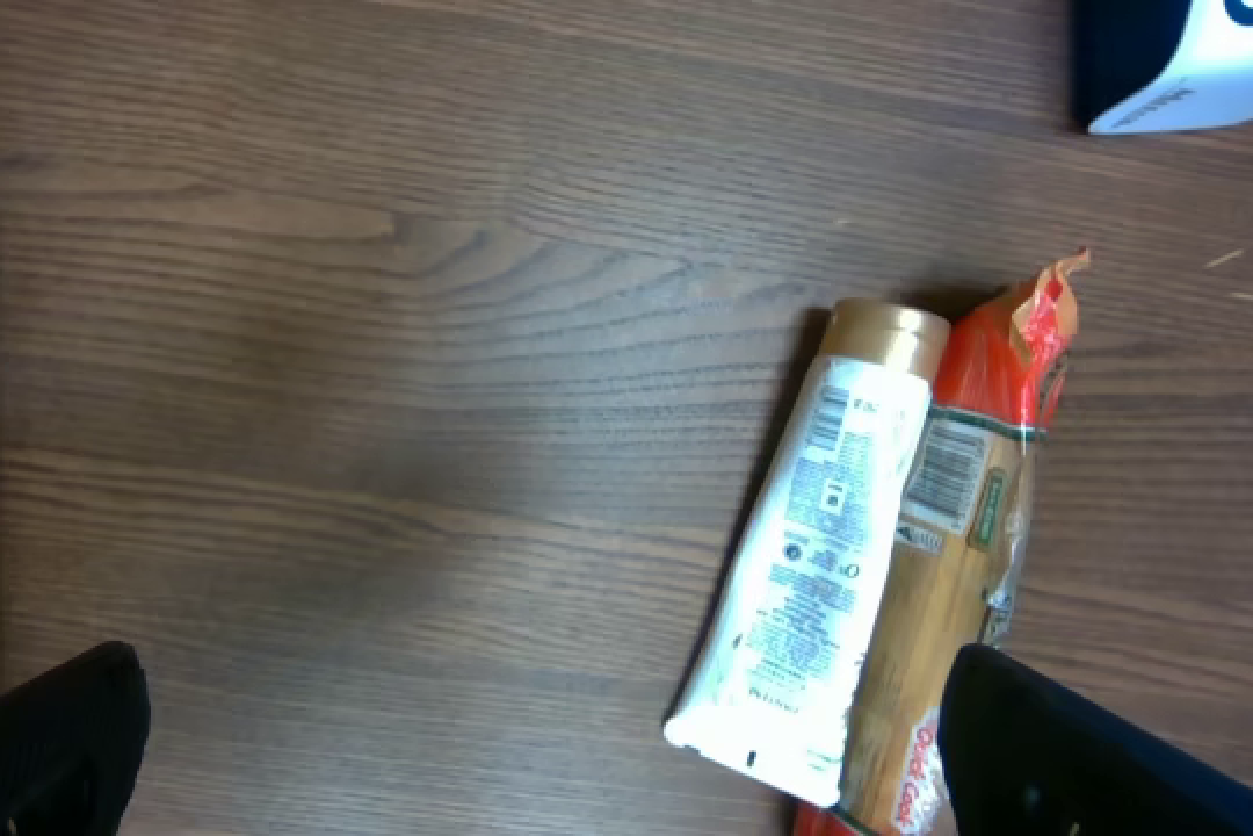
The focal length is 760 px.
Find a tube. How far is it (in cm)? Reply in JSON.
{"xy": [757, 716], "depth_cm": 32.9}
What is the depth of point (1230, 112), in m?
0.33
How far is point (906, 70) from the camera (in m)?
0.34
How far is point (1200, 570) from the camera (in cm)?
36.9
